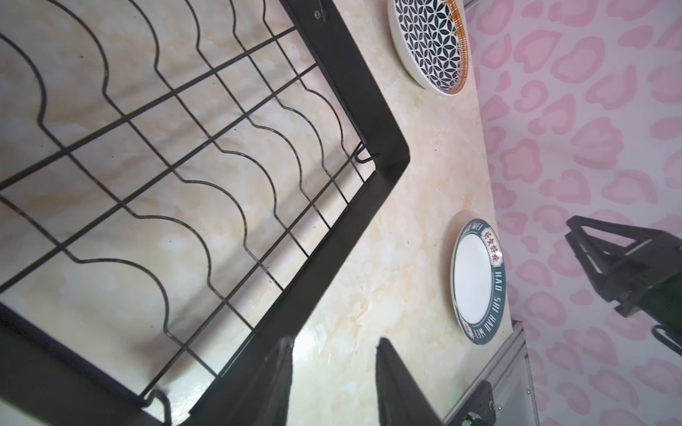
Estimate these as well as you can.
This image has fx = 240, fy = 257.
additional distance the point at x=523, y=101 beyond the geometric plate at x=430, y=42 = 12.5cm
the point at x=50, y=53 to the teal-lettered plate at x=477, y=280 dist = 58.2cm
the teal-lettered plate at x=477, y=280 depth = 46.8cm
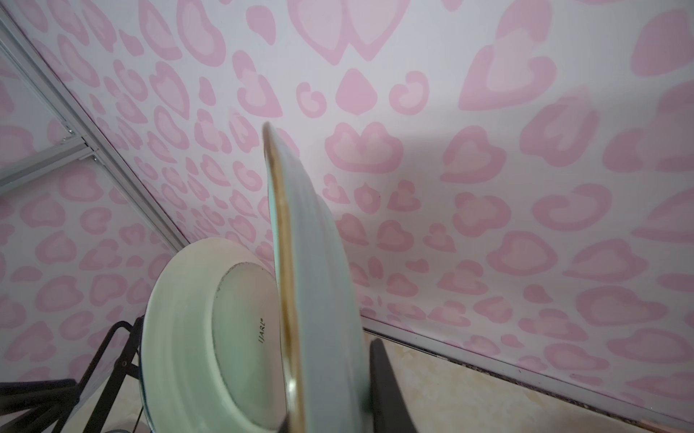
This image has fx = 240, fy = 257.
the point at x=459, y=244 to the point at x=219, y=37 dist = 38.5cm
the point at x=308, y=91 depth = 28.5cm
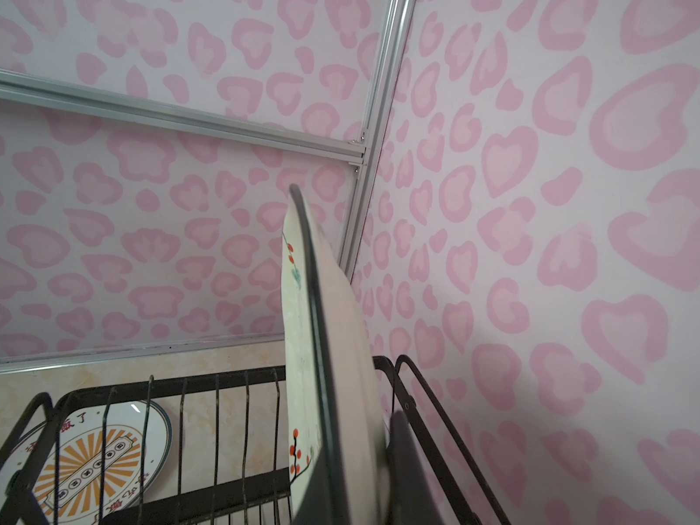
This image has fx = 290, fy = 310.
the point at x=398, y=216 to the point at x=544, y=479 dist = 38.5cm
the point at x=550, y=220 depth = 28.8cm
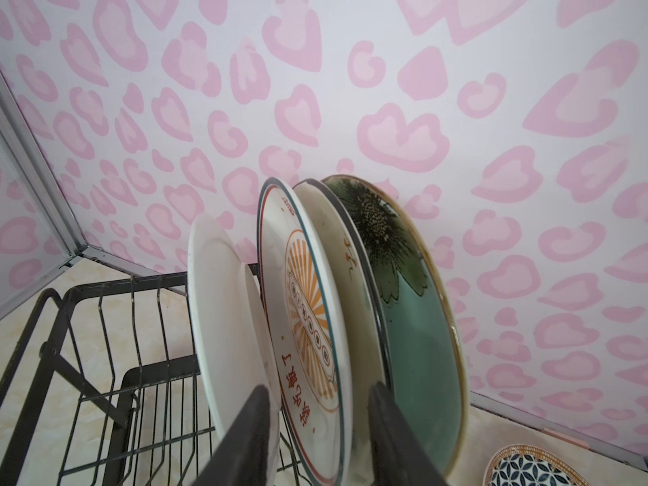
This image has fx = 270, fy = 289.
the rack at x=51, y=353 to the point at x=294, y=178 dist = 29.2cm
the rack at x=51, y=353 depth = 20.9cm
